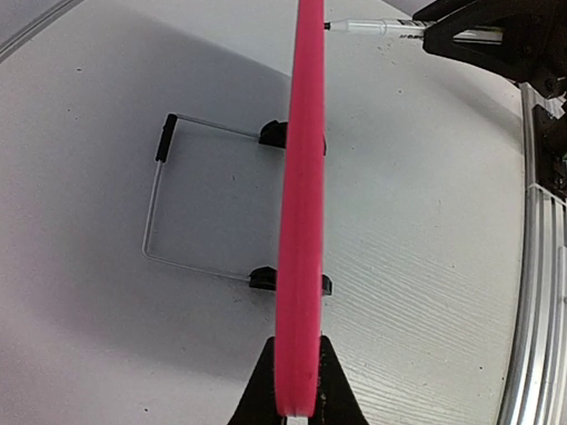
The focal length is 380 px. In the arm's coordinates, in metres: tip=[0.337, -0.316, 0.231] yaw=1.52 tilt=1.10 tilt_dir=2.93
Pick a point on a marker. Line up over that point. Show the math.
Marker: at (398, 29)
Where the gripper would land: (221, 377)
Gap right in the image ≈ 0.049 m
Gap up in the image ≈ 0.148 m
Image right, in the arm's axes = (cos(yaw), sin(yaw)) = (cos(1.52), sin(1.52)) = (0.051, 0.999)
Image up, in the arm's axes = (-sin(yaw), cos(yaw)) = (-0.999, 0.051)
Move = gap right × image right + gap up × image up = 0.049 × (0.051, 0.999) + 0.148 × (-0.999, 0.051) = (-0.145, 0.056) m
New position = tip + move = (0.337, -0.316) + (-0.145, 0.056) = (0.192, -0.260) m
Distance to move = √((-0.145)² + 0.056²) = 0.155 m
Lined up before the move (within 0.02 m)? 0.155 ≥ 0.02, so no
